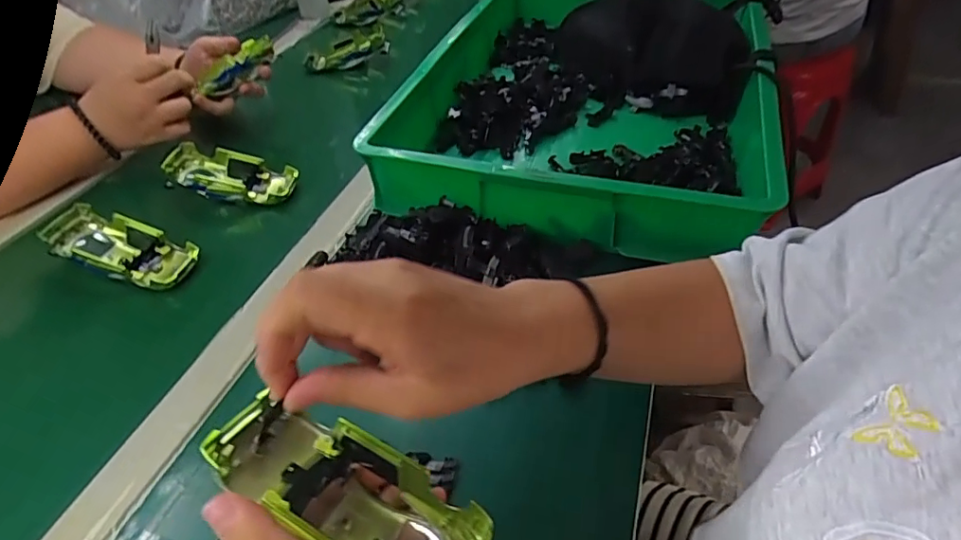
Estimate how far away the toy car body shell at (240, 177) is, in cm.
57.3
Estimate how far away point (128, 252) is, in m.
0.482
